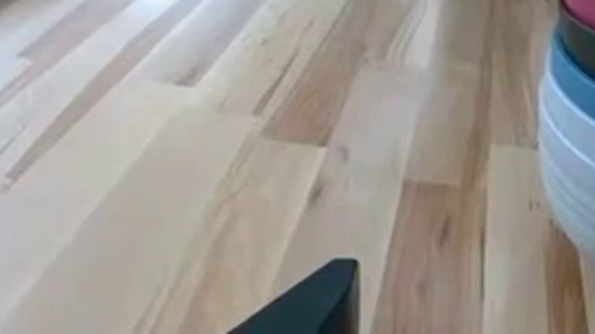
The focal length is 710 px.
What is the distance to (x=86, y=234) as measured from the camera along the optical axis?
1.073 ft

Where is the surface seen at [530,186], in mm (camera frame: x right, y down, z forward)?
(123, 10, 360)

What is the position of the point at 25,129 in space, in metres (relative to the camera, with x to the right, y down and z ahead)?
(-0.138, -0.019, 0.397)

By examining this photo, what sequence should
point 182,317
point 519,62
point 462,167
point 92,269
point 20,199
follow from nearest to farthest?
point 182,317 → point 92,269 → point 20,199 → point 462,167 → point 519,62

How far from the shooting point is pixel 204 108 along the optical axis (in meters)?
0.422

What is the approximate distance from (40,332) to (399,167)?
0.605 feet

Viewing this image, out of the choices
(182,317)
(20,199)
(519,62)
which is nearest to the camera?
(182,317)

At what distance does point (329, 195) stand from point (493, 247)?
0.277 ft

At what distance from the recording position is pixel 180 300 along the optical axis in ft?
0.962

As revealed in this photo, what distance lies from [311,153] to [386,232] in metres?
0.074

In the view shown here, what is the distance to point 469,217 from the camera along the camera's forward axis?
1.110 ft

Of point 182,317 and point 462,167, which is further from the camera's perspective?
point 462,167

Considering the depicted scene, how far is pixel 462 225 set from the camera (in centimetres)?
33.2

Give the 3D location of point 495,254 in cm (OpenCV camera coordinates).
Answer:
(9.1, 4.0, 31.5)

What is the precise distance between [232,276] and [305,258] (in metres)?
0.032

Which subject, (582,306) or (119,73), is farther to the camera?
(119,73)

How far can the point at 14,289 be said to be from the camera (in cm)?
29.9

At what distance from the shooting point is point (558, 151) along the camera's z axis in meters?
0.259

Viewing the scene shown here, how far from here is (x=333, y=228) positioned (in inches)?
13.00

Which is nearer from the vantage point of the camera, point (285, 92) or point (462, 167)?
point (462, 167)

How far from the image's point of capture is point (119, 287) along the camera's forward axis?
0.300 meters

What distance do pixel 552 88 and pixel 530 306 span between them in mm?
93

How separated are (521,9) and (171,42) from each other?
0.283 metres
